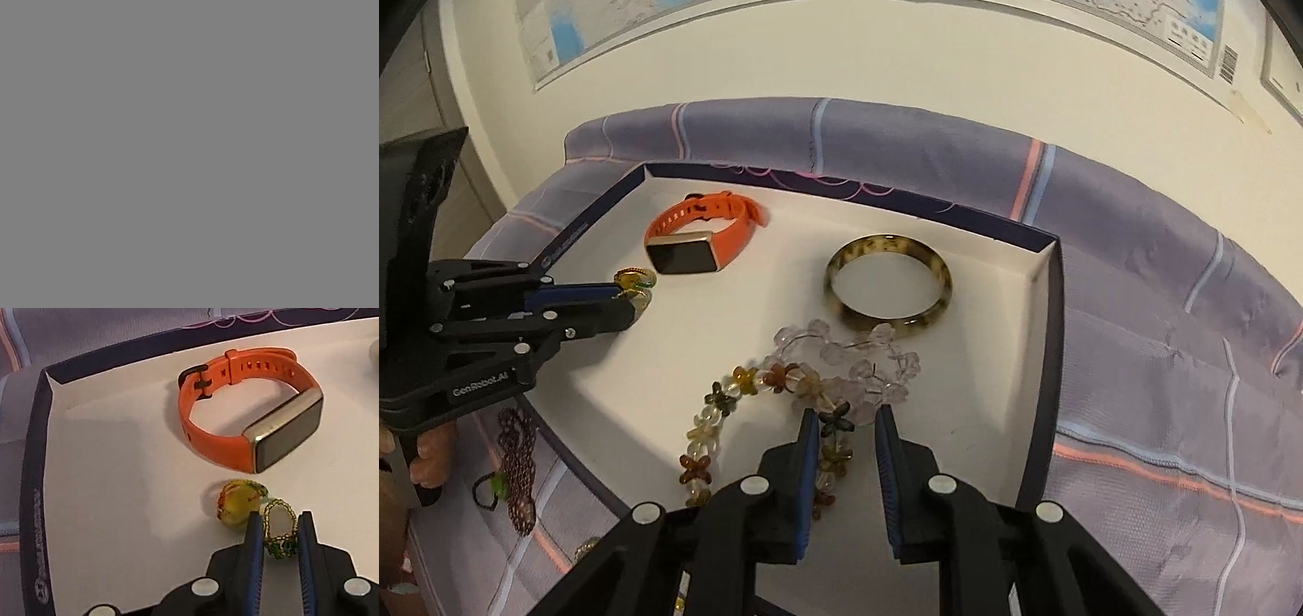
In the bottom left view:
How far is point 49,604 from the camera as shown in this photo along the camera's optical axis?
10.6 centimetres

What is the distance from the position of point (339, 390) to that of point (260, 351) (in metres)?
0.048

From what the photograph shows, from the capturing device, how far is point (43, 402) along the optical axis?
15.9 cm

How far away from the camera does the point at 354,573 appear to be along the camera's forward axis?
81 millimetres

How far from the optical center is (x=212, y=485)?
0.145m

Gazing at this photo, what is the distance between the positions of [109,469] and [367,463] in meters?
0.120

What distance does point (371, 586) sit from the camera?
0.072m

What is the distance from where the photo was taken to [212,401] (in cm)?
17.1

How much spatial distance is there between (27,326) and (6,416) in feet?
0.277

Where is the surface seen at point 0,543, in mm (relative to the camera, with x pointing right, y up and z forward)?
(-96, -40, 144)

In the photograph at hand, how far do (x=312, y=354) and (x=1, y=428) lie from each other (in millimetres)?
192

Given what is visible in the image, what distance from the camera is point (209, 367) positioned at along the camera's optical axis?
162 millimetres

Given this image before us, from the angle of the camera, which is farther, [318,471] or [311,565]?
[318,471]

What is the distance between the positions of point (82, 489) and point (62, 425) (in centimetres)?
4.3

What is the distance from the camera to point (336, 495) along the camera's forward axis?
13.3cm

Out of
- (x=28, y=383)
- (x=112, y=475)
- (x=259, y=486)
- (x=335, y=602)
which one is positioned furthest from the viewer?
(x=28, y=383)

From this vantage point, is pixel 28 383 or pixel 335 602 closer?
pixel 335 602

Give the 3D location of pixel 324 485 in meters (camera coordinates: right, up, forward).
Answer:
(0.057, -0.011, 0.136)

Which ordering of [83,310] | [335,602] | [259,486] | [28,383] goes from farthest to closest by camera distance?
[83,310]
[28,383]
[259,486]
[335,602]

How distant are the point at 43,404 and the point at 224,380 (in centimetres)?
9.6

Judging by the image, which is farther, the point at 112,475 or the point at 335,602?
the point at 112,475

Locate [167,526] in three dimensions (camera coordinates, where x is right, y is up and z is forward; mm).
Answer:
(-10, -26, 138)

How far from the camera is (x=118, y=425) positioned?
6.73 inches
